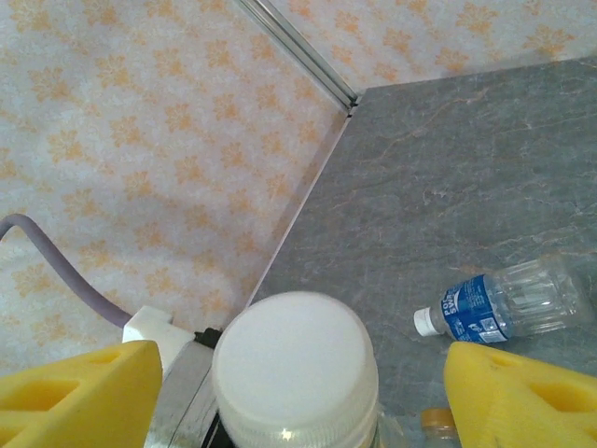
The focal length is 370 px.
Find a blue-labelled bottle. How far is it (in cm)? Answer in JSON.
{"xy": [504, 303], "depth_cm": 34.5}
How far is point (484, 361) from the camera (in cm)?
7.8
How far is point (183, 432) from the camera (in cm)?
12.2
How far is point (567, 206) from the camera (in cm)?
39.6
